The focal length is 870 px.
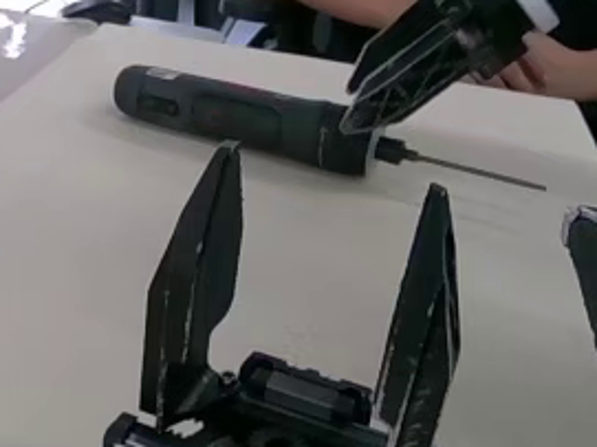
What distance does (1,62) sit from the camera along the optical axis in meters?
0.61

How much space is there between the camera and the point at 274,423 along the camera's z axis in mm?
238

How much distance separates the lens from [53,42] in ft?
2.20

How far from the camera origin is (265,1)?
1070 mm

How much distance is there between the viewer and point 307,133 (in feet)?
1.68

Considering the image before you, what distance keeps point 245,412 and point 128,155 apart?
0.959ft

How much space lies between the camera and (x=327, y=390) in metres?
0.24

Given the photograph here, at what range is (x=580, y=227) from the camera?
0.10 meters

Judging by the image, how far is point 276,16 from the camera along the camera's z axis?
1.07 m

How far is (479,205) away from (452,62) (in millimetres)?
93

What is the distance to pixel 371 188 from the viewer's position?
507 mm

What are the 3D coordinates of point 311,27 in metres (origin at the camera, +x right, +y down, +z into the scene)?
(0.015, -0.238, 1.057)

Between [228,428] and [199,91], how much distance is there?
330 mm

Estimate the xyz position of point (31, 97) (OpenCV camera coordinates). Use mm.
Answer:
(-176, -83, 563)

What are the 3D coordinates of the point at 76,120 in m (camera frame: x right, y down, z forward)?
(-0.141, -0.066, 0.542)
